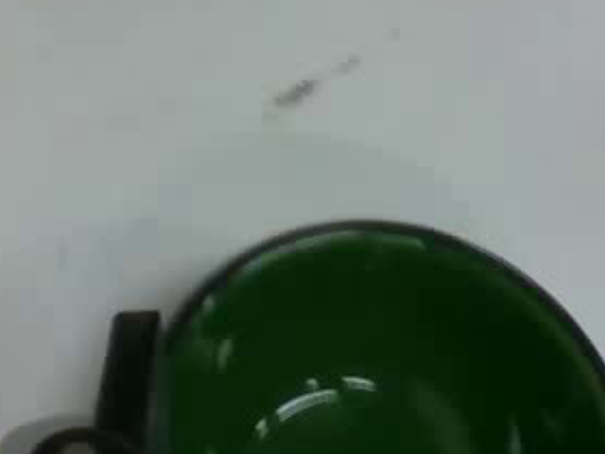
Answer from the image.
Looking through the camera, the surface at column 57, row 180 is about 49.0 centimetres away.
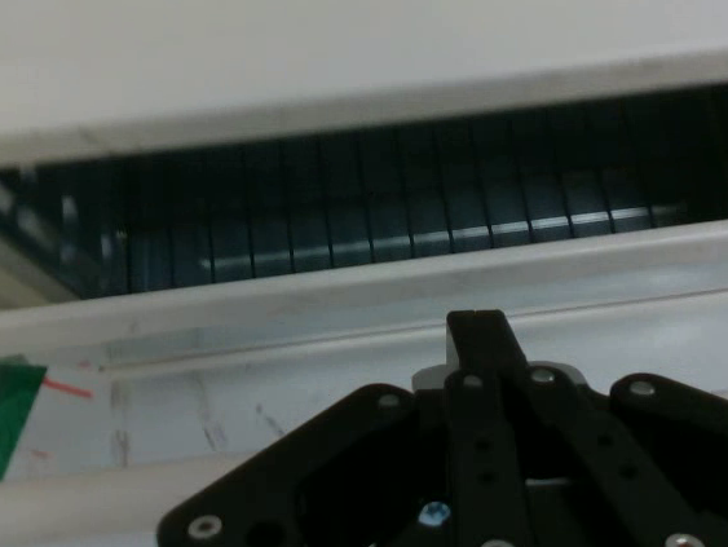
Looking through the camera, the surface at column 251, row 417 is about 48.9 centimetres away.
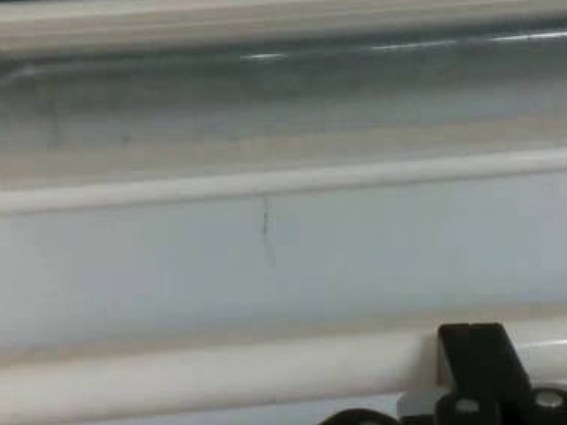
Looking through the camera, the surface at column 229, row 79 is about 46.1 centimetres away.
